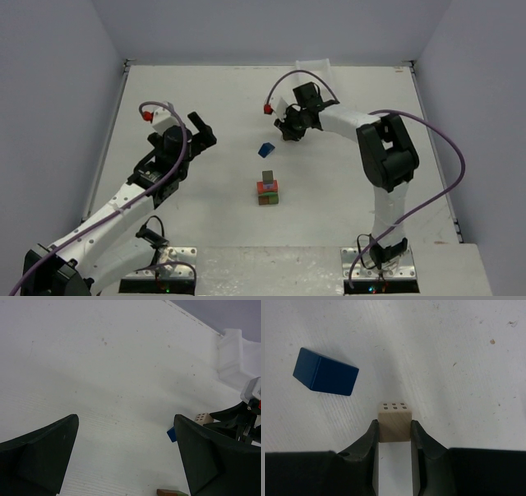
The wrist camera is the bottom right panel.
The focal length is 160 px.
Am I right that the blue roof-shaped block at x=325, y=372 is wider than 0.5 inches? Yep
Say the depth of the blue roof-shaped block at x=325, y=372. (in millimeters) 134 millimeters
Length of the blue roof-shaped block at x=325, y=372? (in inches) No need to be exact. 2 inches
